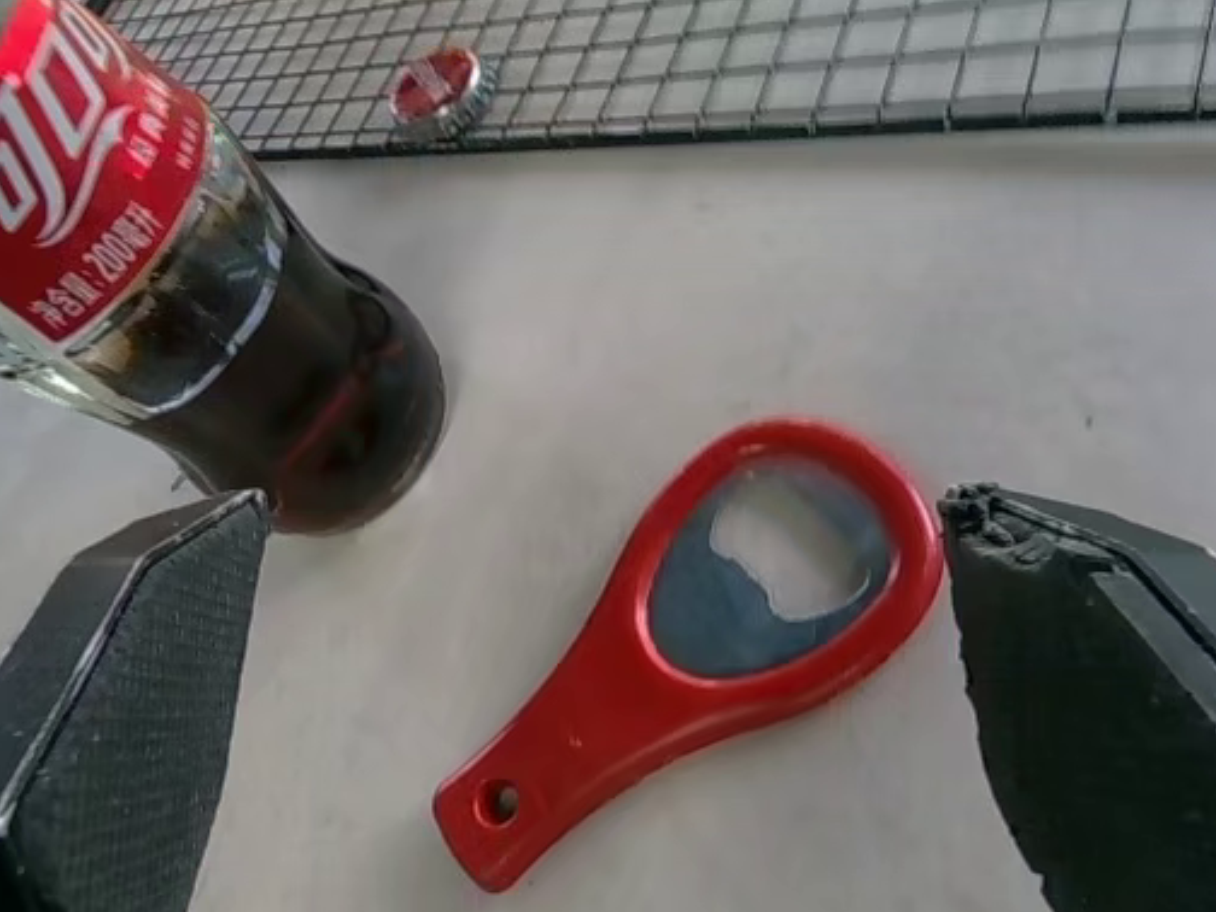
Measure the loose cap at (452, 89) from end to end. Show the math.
Physical span: about 2.6 cm
Endpoints: (393, 117), (485, 75)
Span in the image = sqrt((485 - 393)^2 + (117 - 75)^2) = 101 px
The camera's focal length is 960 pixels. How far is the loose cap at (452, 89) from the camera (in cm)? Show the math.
Distance from the camera = focal length * physical span / span in the image = 960 * 2.6 / 101 = 24.7 cm
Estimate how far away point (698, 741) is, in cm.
14.1
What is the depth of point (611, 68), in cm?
22.0
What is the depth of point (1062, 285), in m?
0.149
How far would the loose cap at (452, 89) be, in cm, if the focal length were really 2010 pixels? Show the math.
Distance from the camera = focal length * physical span / span in the image = 2010 * 2.6 / 101 = 51.7 cm
